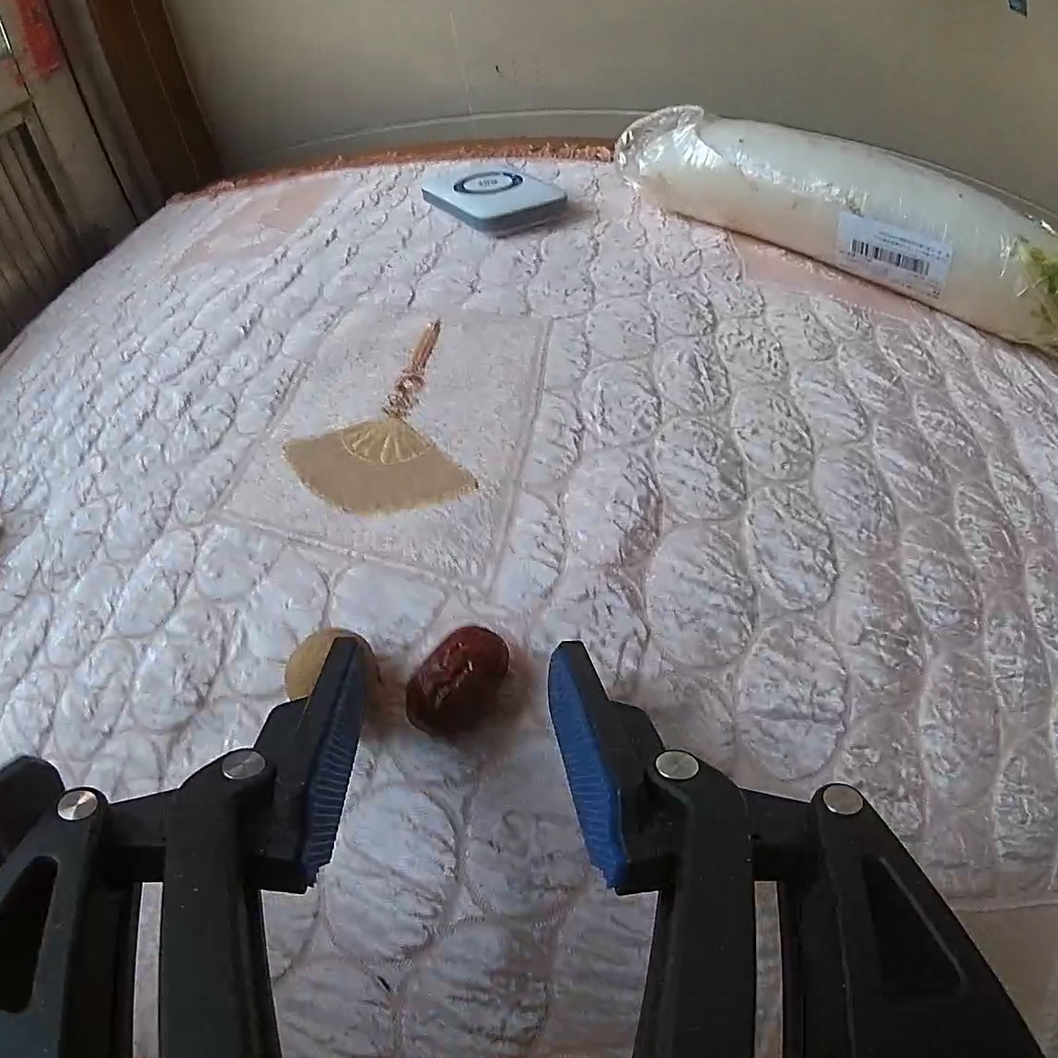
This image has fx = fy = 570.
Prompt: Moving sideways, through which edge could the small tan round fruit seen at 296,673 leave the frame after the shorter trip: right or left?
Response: left

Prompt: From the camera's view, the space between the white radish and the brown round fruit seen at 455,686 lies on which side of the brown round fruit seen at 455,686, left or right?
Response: right

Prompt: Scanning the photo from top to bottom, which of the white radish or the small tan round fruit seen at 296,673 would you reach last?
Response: the small tan round fruit

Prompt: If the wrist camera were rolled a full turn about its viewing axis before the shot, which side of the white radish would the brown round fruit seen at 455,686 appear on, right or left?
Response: left

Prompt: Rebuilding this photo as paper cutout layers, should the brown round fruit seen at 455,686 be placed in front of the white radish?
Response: yes

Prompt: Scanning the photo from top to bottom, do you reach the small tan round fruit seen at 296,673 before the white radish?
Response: no

